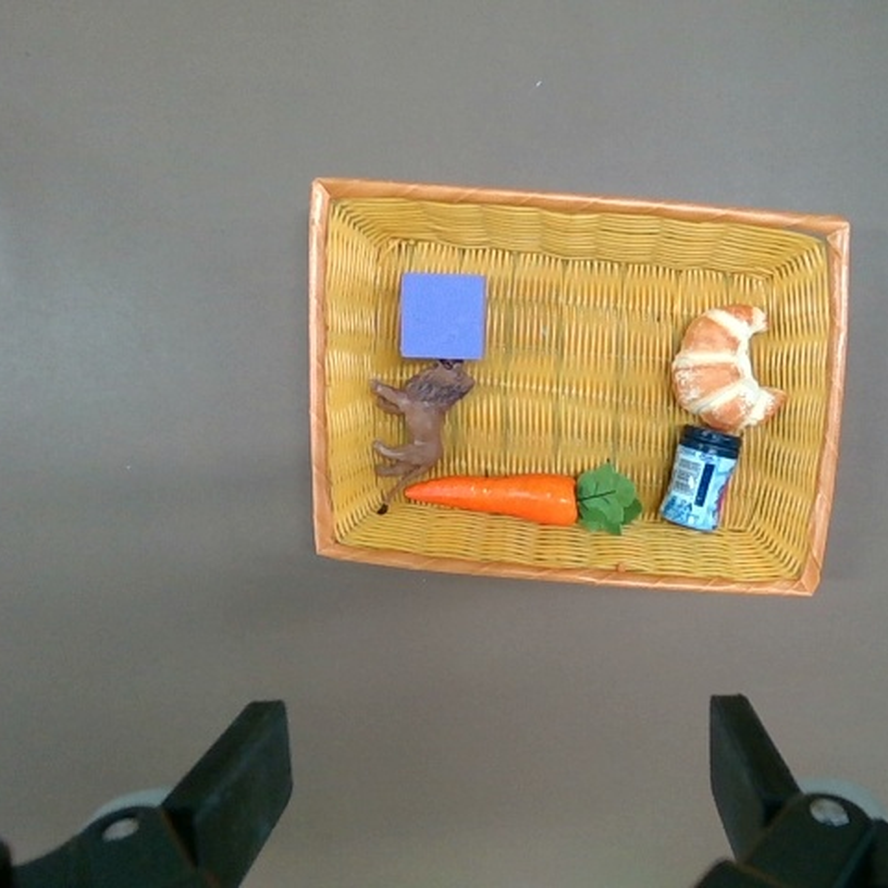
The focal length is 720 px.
Measured at the fingertips, my distance to the purple cube seen at (441, 304) is 0.393 m.
